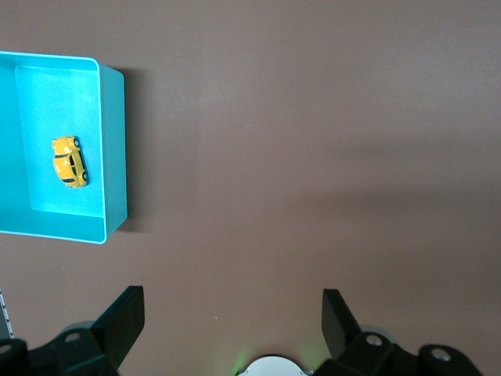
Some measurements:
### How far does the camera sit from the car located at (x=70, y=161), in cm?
The camera is 59.4 centimetres from the car located at (x=70, y=161).

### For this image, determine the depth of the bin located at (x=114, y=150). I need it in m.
It's about 0.561 metres away.

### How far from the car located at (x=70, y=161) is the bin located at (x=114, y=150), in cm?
About 11.0 centimetres, straight-line.

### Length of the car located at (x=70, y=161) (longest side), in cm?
I'd guess 10.1 centimetres.

